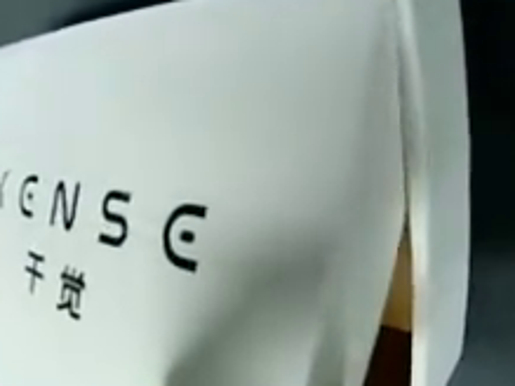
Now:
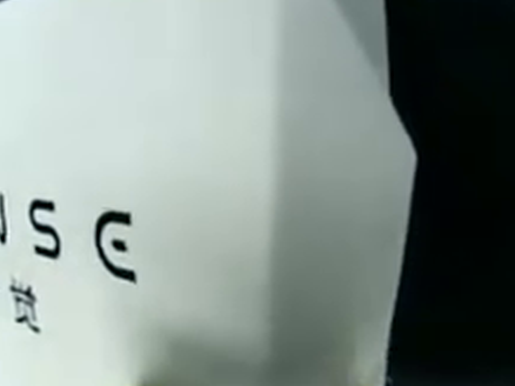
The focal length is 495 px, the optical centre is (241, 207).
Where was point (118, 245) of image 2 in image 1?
moved
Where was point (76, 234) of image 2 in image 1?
moved
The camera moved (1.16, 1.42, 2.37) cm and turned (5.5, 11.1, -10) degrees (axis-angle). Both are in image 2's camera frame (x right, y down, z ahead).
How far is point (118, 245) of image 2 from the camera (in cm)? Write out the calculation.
Same point in image 1: it moved, so can't triangulate
Estimated depth ≈ 10.4 cm
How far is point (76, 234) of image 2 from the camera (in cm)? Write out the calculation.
Same point in image 1: it moved, so can't triangulate
Estimated depth ≈ 11.2 cm
